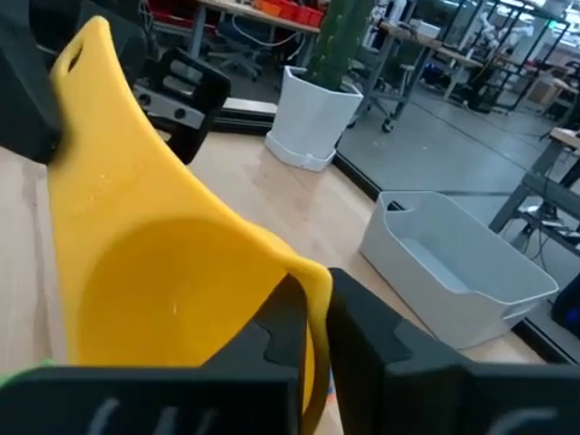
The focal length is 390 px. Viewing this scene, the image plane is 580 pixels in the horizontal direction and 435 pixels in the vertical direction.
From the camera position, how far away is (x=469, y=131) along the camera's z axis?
5148 millimetres

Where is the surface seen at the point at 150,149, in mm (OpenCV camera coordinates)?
(-32, -16, 89)

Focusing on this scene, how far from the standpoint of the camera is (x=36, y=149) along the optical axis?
0.101 metres

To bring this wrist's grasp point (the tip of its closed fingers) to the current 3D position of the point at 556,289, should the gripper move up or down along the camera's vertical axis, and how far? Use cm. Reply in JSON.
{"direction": "down", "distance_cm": 5.8}

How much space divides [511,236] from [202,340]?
3.231 meters

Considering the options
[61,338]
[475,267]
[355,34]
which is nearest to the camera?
[61,338]

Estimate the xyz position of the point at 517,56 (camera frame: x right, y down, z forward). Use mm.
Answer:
(3024, -2148, 5336)

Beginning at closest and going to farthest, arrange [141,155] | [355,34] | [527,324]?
[141,155] < [527,324] < [355,34]

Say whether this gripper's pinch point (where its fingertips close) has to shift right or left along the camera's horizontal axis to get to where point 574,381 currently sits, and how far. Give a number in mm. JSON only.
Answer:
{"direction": "right", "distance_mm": 21}

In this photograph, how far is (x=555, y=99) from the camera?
525.0cm

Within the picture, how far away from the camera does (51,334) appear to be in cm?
28.3

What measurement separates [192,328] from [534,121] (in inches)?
251.05

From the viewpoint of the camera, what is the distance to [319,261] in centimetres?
47.3

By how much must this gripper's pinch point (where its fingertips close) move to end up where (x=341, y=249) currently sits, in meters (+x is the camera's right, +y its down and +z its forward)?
(0.061, 0.022, 0.401)

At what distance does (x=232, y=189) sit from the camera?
543 mm

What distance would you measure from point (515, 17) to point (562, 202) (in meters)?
3.659

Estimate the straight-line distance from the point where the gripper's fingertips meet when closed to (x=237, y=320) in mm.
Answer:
23

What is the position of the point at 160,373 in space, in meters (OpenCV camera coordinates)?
(-0.012, 0.014, 0.035)

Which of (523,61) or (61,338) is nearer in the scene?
(61,338)

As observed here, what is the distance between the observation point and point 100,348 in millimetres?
106

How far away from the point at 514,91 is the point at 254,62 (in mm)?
3707

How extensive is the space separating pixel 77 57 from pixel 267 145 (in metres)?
0.580

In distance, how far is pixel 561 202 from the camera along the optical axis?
99.25 inches

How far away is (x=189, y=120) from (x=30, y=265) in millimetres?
230

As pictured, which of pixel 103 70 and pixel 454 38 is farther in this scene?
pixel 454 38

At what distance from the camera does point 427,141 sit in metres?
4.257

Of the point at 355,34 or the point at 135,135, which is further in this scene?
the point at 355,34
